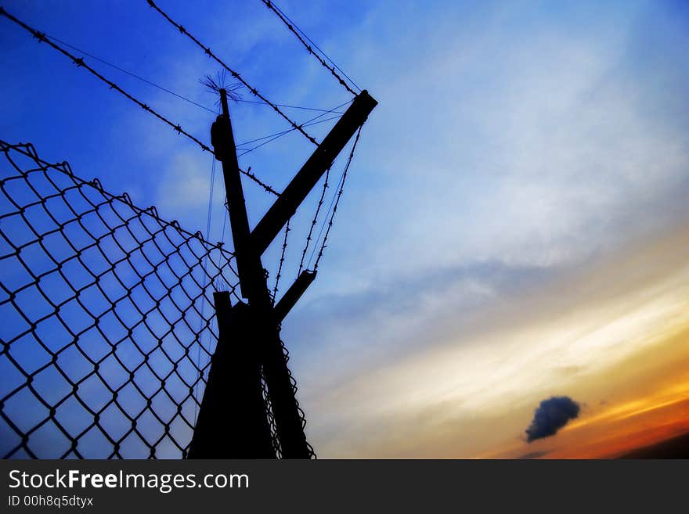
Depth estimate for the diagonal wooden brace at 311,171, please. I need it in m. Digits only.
1.37
